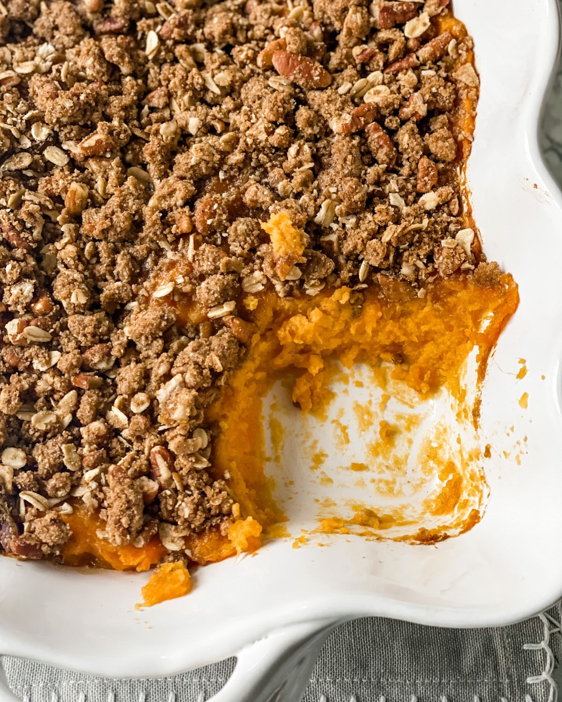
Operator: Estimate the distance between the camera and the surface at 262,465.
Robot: around 375 millimeters
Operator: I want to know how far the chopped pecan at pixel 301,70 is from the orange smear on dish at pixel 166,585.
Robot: around 185 millimeters
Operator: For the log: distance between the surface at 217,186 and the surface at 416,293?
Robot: around 80 millimeters
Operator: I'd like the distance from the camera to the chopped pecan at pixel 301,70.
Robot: around 363 millimeters
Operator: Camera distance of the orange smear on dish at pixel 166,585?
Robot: around 326 millimeters
